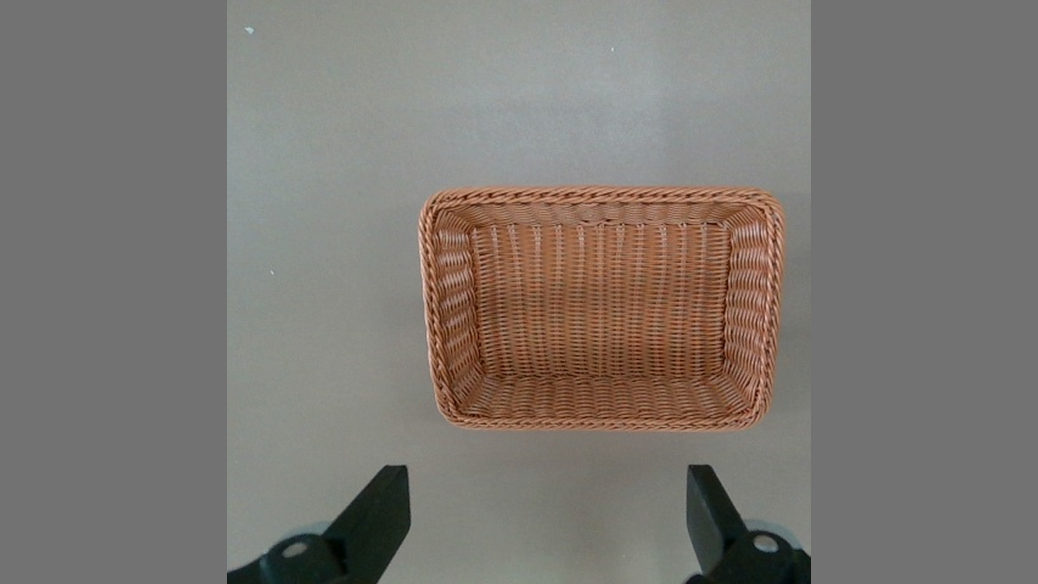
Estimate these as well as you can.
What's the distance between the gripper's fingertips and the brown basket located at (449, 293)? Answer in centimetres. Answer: 34 cm
